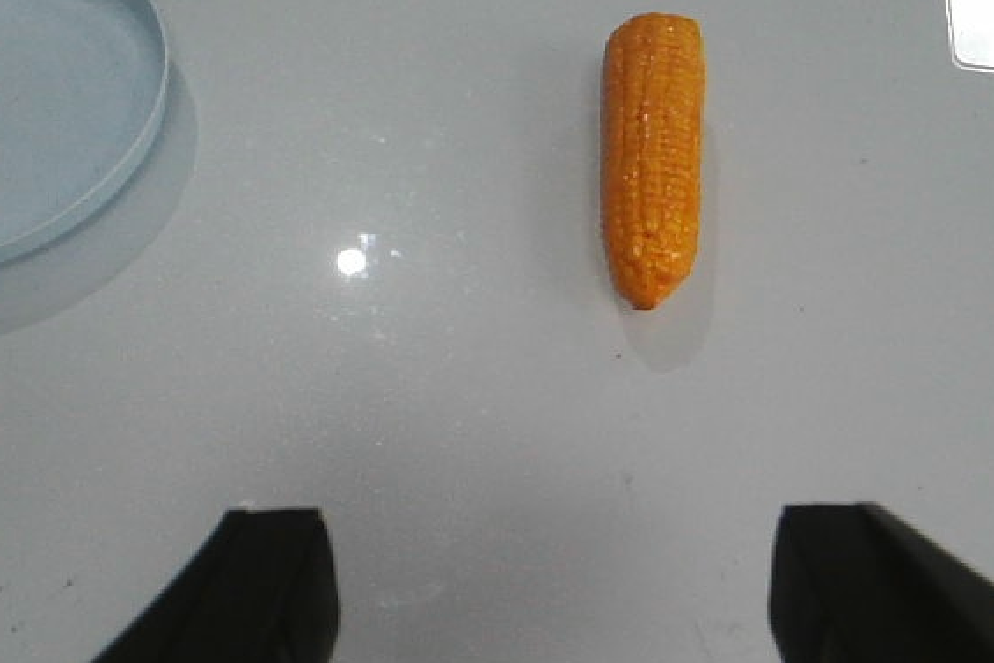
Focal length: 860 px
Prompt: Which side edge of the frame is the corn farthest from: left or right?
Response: left

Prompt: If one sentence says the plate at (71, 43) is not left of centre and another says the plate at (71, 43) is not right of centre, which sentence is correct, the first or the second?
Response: the second

